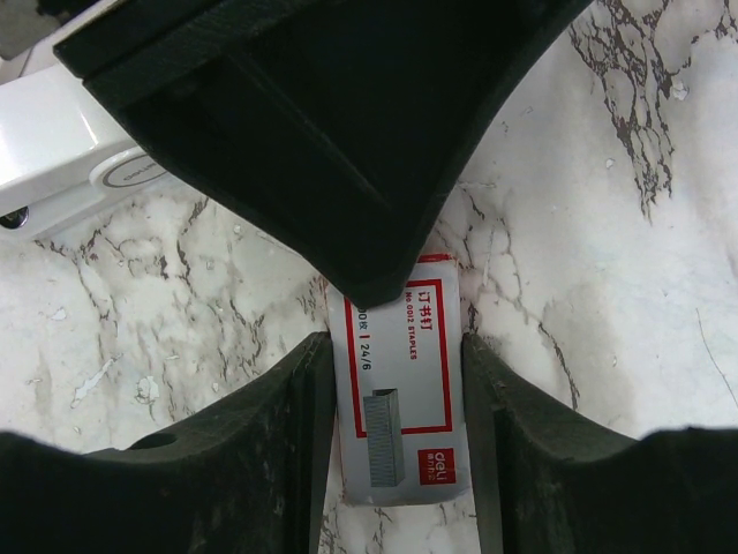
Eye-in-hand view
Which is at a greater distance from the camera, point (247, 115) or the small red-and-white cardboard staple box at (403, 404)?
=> I'd go with the small red-and-white cardboard staple box at (403, 404).
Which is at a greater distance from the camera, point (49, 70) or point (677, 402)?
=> I'd go with point (677, 402).
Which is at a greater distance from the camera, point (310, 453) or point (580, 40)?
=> I'd go with point (580, 40).
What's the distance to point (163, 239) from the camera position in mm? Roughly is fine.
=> It's roughly 158 millimetres from the lens.
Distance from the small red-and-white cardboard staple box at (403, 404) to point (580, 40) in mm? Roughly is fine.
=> Somewhere around 118 millimetres.
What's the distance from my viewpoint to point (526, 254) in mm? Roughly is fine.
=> Maybe 148 millimetres.
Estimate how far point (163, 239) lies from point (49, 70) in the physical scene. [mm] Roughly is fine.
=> Around 52 millimetres, point to point.
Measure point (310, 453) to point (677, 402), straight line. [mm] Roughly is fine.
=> Just about 116 millimetres.
